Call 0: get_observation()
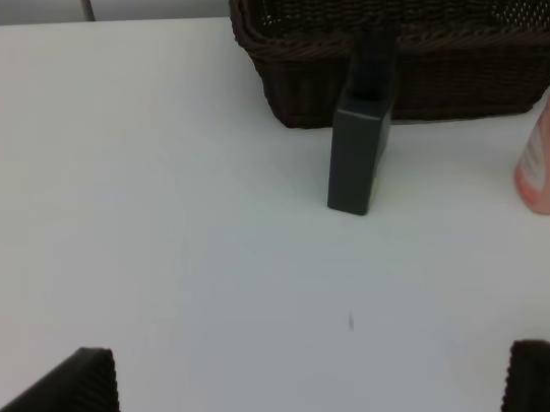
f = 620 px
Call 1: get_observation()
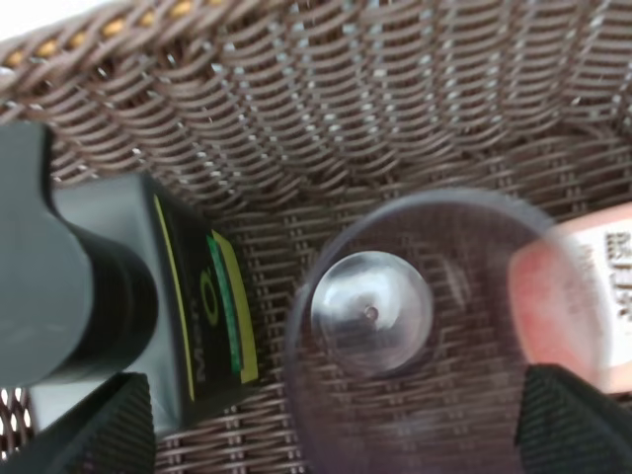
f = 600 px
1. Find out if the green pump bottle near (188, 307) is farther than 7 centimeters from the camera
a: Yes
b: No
a
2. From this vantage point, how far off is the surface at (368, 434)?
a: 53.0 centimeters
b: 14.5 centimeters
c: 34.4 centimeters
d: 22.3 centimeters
d
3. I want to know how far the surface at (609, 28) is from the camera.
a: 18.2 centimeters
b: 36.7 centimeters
a
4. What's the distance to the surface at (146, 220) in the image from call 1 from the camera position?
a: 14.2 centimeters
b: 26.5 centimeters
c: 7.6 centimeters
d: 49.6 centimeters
a
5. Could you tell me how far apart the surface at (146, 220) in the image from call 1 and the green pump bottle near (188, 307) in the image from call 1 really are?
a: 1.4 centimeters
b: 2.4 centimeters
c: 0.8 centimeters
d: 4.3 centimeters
b
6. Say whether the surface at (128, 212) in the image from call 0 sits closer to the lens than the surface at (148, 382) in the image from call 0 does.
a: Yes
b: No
b
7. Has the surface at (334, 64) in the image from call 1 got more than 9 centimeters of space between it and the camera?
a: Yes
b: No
a
